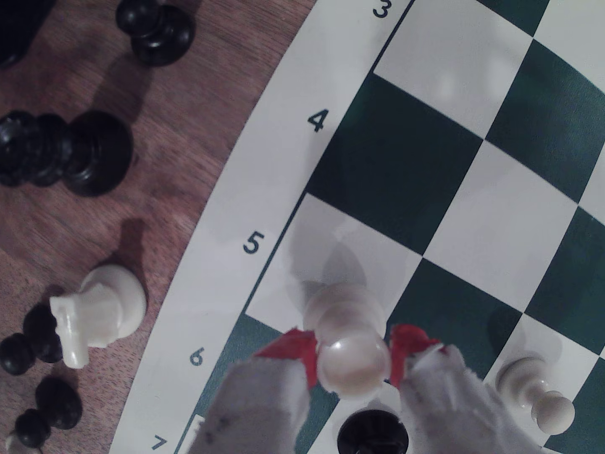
> How far from the camera would you say pixel (247, 64) is?
(1) 13 cm
(2) 6 cm
(3) 3 cm
(4) 28 cm
1
> How far from the camera would you say pixel (6, 108) is?
(1) 4 cm
(2) 8 cm
(3) 13 cm
3
> How far from the camera would you say pixel (98, 227) is?
(1) 14 cm
(2) 9 cm
1
> How far from the camera would you say pixel (290, 254) is?
(1) 14 cm
(2) 9 cm
1
> How far from the camera would you say pixel (255, 114) is?
(1) 25 cm
(2) 13 cm
(3) 7 cm
(4) 45 cm
2
> How far from the camera would you say pixel (378, 171) is?
(1) 14 cm
(2) 41 cm
(3) 20 cm
(4) 29 cm
1
> What's the depth of pixel (153, 227) in this frame?
(1) 14 cm
(2) 9 cm
1
